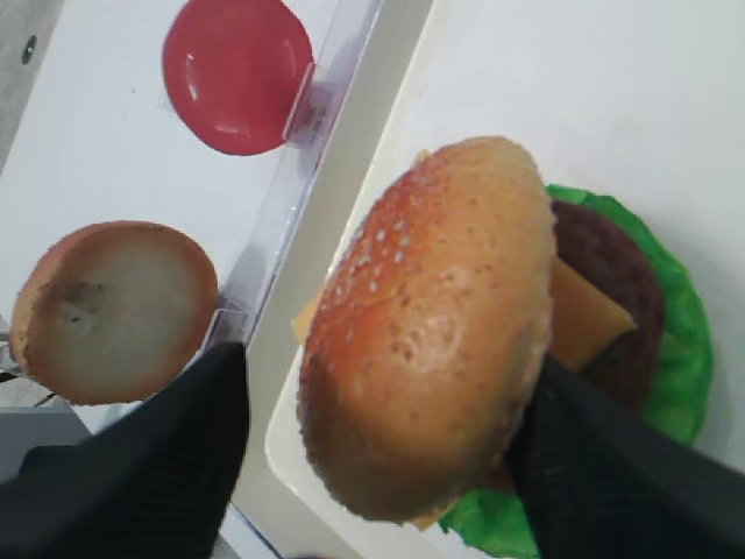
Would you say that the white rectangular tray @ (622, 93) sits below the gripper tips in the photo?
No.
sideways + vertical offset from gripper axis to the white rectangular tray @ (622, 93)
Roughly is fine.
4 inches right, 2 inches up.
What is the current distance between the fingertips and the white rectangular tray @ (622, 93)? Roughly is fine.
6 inches.
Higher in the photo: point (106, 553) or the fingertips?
The fingertips.
